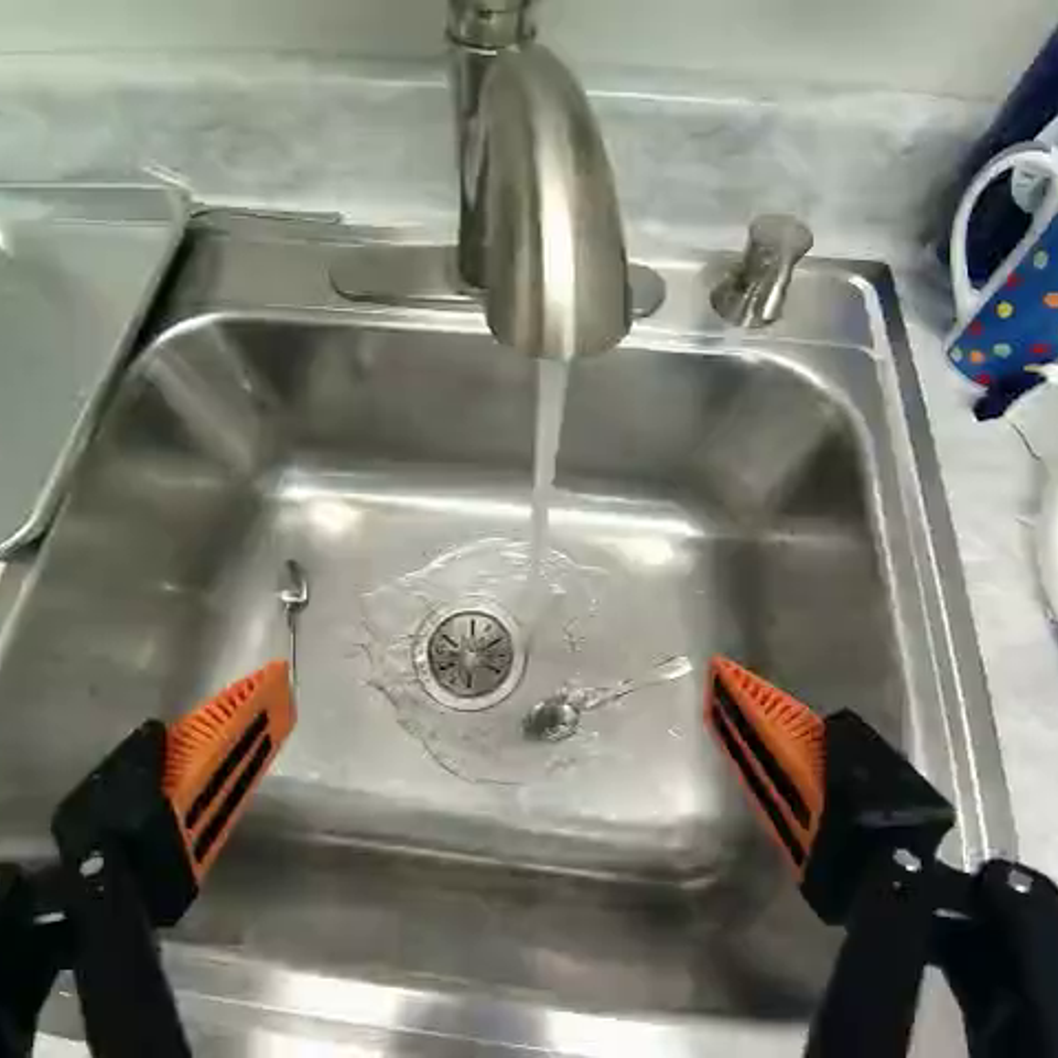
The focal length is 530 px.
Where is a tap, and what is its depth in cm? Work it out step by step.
Pixel: (750, 296)
Edge pixels: (740, 258), (788, 285)
Span in pixels = sqrt((788 - 740)^2 + (285 - 258)^2) = 55 px
Physical span: about 3.9 cm
Depth = focal length * physical span / span in pixels = 530 * 3.9 / 55 = 37.6 cm
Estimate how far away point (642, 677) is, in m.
0.50
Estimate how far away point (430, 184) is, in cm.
42.1
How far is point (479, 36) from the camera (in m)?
0.26
